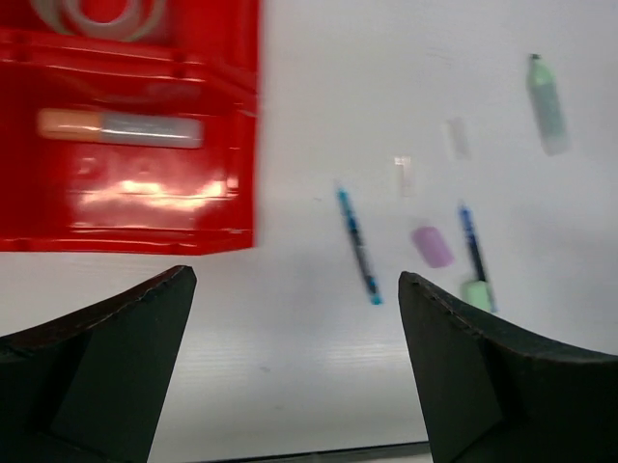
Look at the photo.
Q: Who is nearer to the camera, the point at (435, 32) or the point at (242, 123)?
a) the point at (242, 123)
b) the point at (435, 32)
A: a)
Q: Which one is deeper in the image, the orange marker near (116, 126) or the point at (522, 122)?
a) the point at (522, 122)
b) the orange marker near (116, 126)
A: a)
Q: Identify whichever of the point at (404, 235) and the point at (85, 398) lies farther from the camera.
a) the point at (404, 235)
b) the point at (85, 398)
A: a)
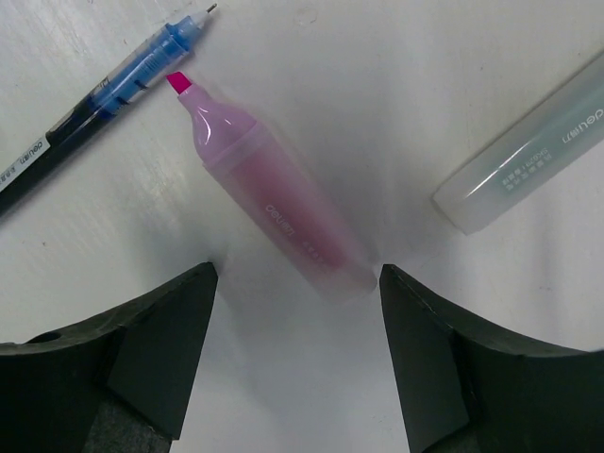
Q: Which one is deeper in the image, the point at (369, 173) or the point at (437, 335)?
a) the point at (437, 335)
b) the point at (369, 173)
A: b)
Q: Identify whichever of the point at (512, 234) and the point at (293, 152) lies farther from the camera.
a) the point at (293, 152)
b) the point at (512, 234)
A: b)
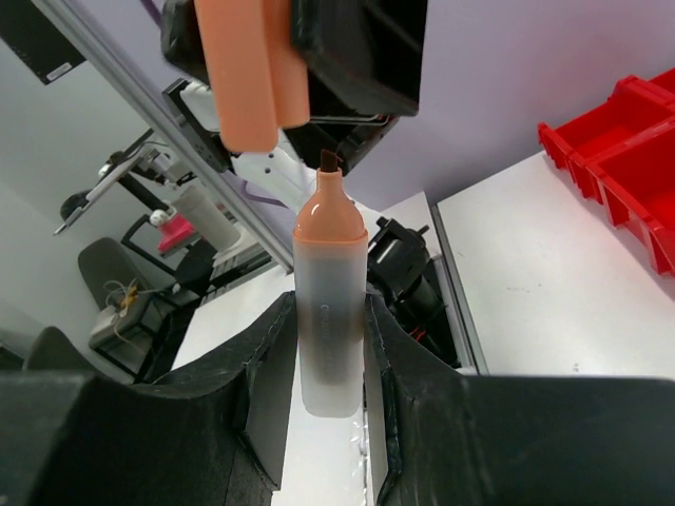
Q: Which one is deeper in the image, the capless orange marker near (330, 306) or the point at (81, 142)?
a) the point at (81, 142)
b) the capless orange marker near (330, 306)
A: a)
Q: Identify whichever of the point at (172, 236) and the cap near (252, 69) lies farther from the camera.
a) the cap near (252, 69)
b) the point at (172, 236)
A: b)
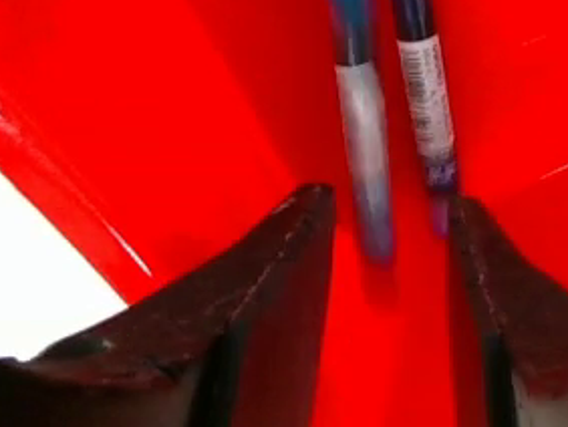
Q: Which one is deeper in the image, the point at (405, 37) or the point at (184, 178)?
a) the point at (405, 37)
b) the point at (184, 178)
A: a)
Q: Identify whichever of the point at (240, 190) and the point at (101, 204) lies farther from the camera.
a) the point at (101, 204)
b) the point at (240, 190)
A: b)
